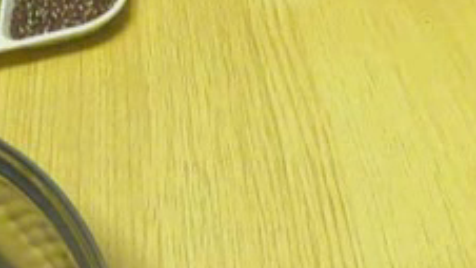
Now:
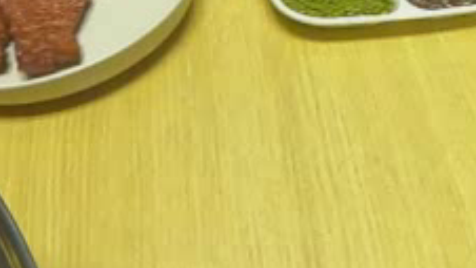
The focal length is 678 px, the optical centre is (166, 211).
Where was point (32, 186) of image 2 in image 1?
out of view
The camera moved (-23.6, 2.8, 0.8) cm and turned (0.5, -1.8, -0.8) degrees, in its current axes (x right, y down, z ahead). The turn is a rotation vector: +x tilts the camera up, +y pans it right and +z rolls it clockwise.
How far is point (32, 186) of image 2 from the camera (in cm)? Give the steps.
Same point in image 1: out of view, so can't triangulate
Depth ≈ 37.8 cm
